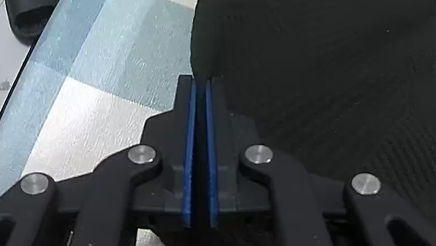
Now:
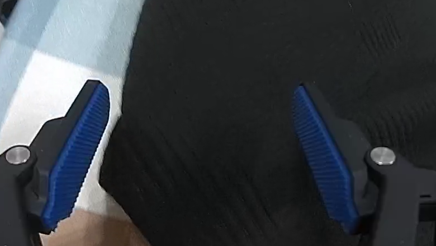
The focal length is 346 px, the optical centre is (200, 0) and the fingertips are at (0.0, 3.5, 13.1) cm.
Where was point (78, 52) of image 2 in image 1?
[114, 80]
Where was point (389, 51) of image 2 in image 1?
[417, 80]
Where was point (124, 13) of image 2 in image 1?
[164, 39]
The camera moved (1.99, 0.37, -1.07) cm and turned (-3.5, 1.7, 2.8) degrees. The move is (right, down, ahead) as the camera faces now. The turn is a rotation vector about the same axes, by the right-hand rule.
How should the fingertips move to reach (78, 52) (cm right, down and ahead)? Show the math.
In image 1: (114, 80)
Lens distortion: too large to triangulate
Depth by eye ≈ 17.7 cm
Right of the camera ≈ -6.6 cm
Down from the camera ≈ 2.8 cm
From the fingertips = (right, down, depth) − fingertips = (-6.6, 2.8, 17.7) − (0.0, 3.5, 13.1) = (-6.6, -0.7, 4.6) cm
Would closing now pinch that exact spot? no
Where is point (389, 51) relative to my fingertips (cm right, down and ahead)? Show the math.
In image 1: (417, 80)
Lens distortion: too large to triangulate
Depth by eye ≈ 21.7 cm
Right of the camera ≈ 13.4 cm
Down from the camera ≈ 3.6 cm
From the fingertips = (right, down, depth) − fingertips = (13.4, 3.6, 21.7) − (0.0, 3.5, 13.1) = (13.4, 0.1, 8.6) cm
Would closing now pinch that exact spot? no
